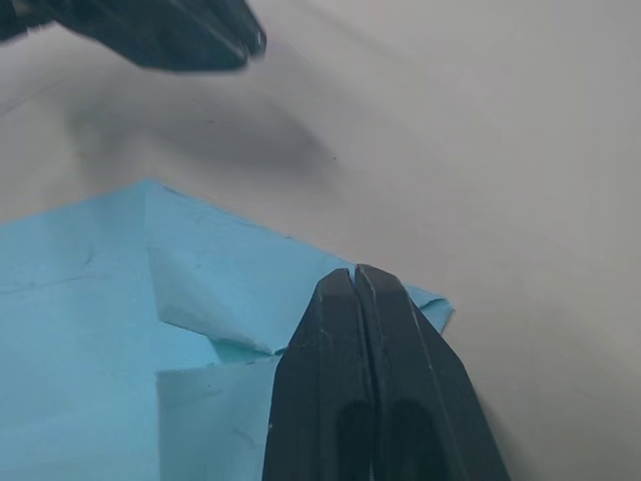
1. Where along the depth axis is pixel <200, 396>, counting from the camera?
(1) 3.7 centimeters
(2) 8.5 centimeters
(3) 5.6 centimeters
2
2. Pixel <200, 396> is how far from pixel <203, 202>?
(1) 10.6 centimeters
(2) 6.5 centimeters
2
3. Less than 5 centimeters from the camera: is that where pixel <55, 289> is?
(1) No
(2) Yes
1
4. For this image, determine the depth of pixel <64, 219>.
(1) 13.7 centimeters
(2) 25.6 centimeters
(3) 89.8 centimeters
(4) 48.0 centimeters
1
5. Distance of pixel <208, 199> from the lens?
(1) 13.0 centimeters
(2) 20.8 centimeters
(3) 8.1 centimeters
1
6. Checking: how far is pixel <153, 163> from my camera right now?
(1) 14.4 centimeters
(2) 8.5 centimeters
1
